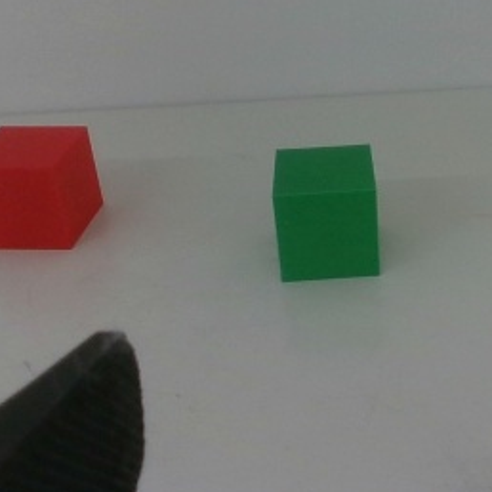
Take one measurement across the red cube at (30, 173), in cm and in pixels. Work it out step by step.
Real size ≈ 6.9 cm
Endpoints: (30, 126), (30, 248)
Apparent size = 248 - 126 = 122 px
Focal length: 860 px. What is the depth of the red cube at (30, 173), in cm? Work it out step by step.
Distance = focal length * real size / apparent size = 860 * 6.9 / 122 = 48.6 cm
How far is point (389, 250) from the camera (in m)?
0.466
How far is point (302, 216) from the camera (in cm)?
41.9
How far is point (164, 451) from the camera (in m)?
0.343
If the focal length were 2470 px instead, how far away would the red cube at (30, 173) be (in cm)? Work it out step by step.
Distance = focal length * real size / apparent size = 2470 * 6.9 / 122 = 139.7 cm
